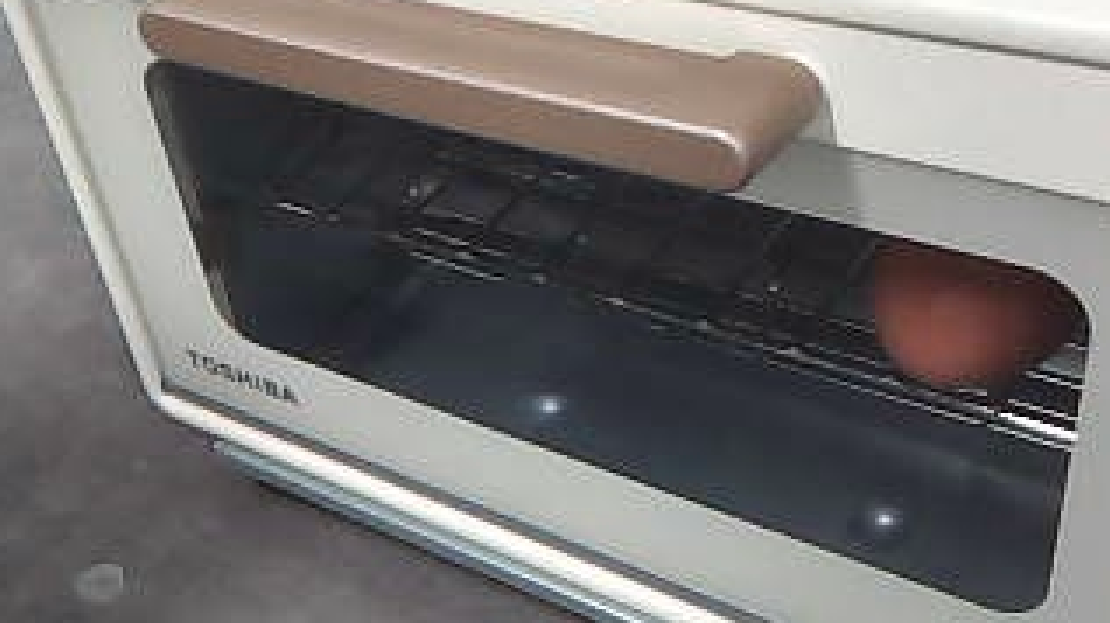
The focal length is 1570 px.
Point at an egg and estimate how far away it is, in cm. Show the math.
Pixel: (964, 323)
Opposite edges: (875, 305), (1063, 344)
Size in the image = sqrt((1063 - 875)^2 + (344 - 305)^2) = 192 px
True size ≈ 3.9 cm
Depth = focal length * true size / size in the image = 1570 * 3.9 / 192 = 31.9 cm
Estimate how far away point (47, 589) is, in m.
0.475
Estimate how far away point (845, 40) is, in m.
0.254
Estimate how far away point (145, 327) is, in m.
0.461
